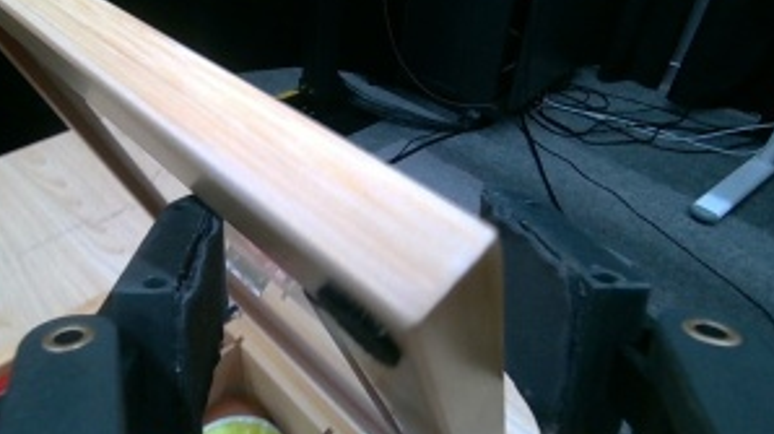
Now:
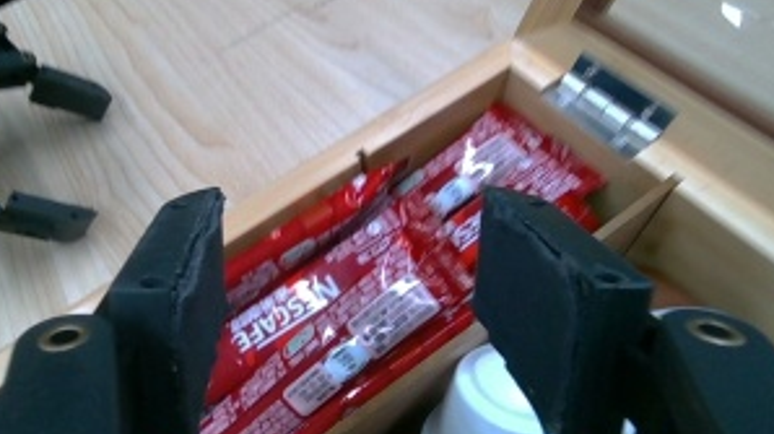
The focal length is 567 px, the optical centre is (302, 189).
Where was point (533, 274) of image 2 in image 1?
on the gripper
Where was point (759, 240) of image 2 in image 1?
[275, 372]
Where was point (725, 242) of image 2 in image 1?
[264, 376]
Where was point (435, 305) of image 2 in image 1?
hidden
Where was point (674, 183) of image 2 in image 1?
[241, 341]
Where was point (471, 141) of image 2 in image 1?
hidden
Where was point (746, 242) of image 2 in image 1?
[269, 374]
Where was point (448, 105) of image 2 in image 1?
hidden
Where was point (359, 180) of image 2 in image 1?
hidden
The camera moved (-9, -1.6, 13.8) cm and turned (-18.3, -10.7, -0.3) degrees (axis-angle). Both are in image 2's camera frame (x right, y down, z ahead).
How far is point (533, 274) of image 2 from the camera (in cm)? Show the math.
In image 1: it moves with the camera, so can't triangulate
Estimated depth ≈ 8.3 cm
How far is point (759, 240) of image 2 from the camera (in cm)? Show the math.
In image 1: (275, 372)
Lens distortion: small
Corrected for the turn = (275, 372) rotated by (18.3, 10.7, 0.3) degrees = (381, 185)
Parallax in x = 381 − 759 = -378 px
Pixels from centre = 381 − 302 = 79 px
Depth = (focal length × move right − pixels from centre × move ahead) ÷ parallax = (567 × (-9) − 79 × 13.8) ÷ (-378) = (-5103 − 1090.2) ÷ (-378) = -6193.2 ÷ (-378) = 16.4 cm
